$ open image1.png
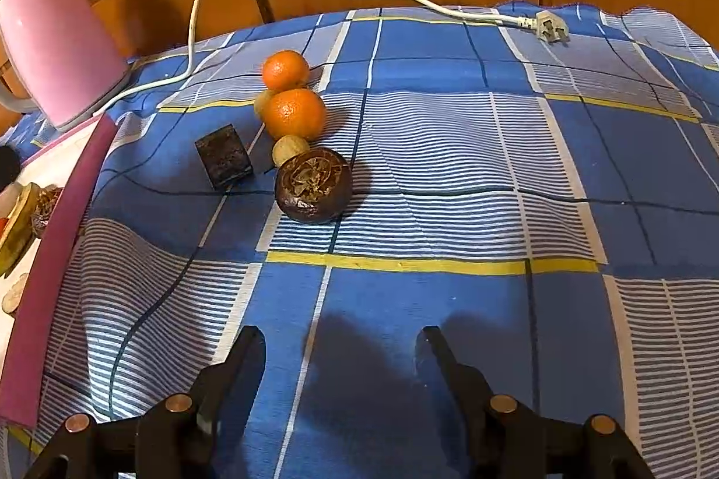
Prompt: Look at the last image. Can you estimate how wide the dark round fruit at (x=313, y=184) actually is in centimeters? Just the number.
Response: 4.0

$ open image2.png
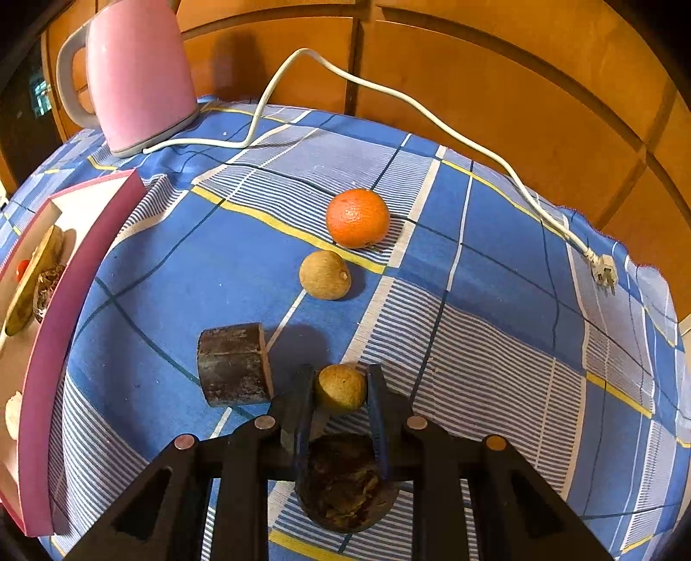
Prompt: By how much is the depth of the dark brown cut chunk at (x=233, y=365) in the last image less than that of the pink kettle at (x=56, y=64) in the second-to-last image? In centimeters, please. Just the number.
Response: 21.7

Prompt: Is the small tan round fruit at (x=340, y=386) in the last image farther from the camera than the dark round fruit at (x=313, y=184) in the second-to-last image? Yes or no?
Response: no

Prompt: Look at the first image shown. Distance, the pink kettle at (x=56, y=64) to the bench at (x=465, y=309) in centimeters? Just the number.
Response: 50.9

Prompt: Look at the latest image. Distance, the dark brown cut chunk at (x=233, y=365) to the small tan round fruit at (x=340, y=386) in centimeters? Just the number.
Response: 4.4

